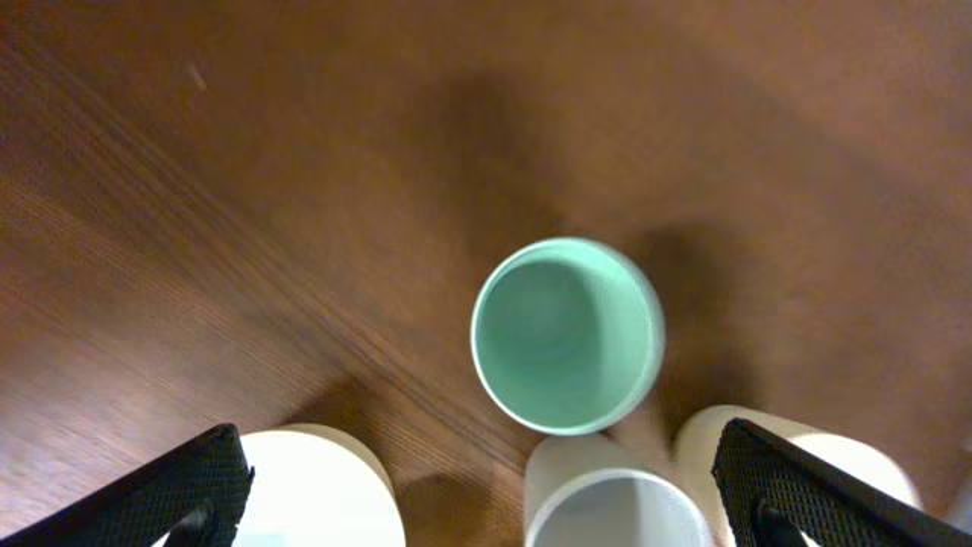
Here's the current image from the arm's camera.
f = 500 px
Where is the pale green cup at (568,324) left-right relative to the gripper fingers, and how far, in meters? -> right: 0.043 meters
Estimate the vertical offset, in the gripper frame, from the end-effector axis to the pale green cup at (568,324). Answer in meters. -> down: 0.068 meters
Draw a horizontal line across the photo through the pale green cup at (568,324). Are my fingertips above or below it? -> below
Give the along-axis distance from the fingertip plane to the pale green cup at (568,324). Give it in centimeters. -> roughly 15.5 centimeters
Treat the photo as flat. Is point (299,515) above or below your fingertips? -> below
